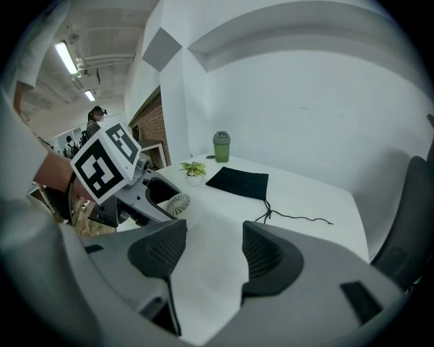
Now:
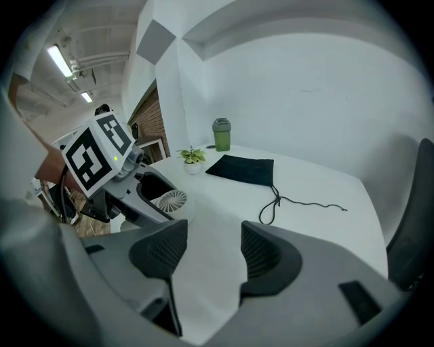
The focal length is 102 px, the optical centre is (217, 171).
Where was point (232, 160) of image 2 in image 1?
[231, 173]
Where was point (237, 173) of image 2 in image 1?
[234, 186]
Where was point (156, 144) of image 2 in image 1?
[157, 148]
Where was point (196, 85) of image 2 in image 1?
[200, 96]
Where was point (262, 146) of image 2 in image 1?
[259, 158]
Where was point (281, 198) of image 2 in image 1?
[271, 211]
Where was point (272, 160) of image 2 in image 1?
[267, 175]
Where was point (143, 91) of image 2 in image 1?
[146, 96]
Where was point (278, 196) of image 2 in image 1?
[269, 209]
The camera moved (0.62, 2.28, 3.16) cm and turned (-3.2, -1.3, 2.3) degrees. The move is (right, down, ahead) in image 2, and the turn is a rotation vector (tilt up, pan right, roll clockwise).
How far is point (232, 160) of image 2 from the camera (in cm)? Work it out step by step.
Same point in image 1: (231, 173)
Lens distortion: small
Corrected for the turn = (231, 173) rotated by (3.2, 1.3, -2.3) degrees = (233, 167)
Shift in y = 167 - 160 = 7 px, too small to triangulate
Depth ~ 37.2 cm
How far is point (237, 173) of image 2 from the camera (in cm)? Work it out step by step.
Same point in image 1: (234, 186)
Lens distortion: small
Corrected for the turn = (234, 186) rotated by (3.2, 1.3, -2.3) degrees = (237, 180)
Shift in y = 180 - 173 = 7 px, too small to triangulate
Depth ~ 29.9 cm
